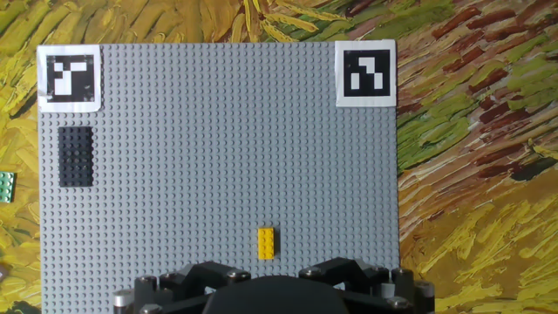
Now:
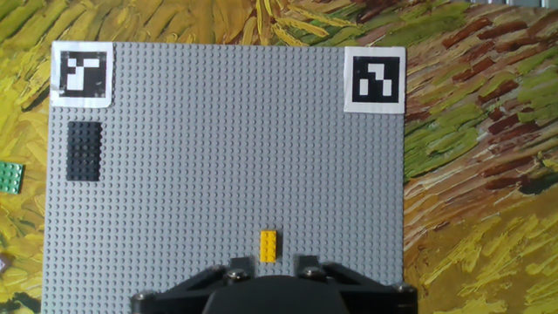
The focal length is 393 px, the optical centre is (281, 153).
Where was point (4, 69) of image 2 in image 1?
out of view
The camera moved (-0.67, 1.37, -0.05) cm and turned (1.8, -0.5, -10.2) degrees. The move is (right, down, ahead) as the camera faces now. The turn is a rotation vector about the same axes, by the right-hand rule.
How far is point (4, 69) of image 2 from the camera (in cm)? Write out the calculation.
Match in image 1: out of view, so can't triangulate
Depth by eye ≈ 42.3 cm
